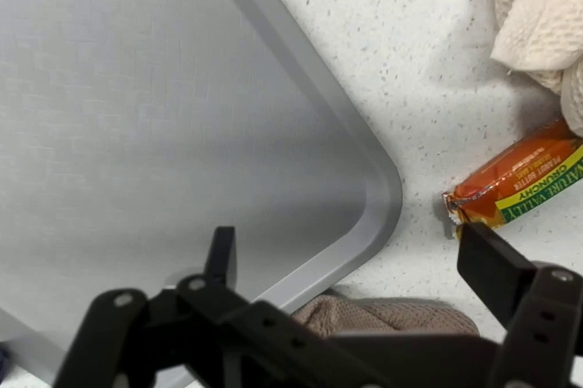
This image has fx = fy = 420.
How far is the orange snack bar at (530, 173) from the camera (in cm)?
29.1
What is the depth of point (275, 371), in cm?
8.3
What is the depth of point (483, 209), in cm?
29.1
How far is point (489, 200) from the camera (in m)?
0.29
